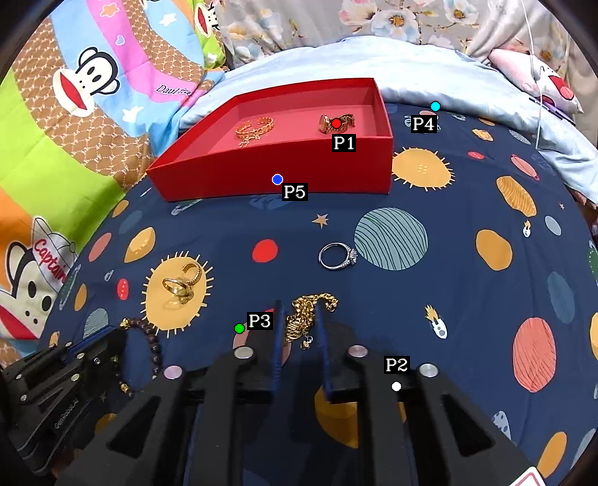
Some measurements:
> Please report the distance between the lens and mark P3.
13.1 centimetres
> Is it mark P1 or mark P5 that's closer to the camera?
mark P5
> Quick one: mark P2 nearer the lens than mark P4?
yes
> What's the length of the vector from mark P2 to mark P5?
16.5 centimetres
